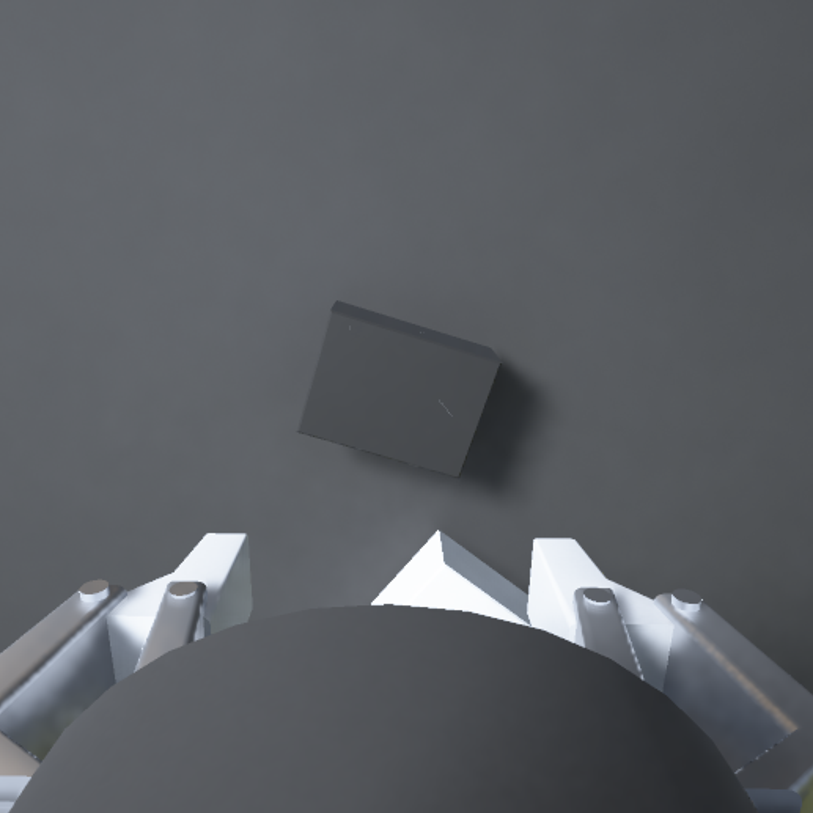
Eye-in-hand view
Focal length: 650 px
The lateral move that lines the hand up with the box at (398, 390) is 0.2 cm right.
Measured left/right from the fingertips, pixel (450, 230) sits 2.2 cm right.
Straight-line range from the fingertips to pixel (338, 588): 16.3 cm.
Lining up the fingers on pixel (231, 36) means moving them 5.6 cm left and 13.2 cm up.
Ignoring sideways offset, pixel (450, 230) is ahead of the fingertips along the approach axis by 13.6 cm.
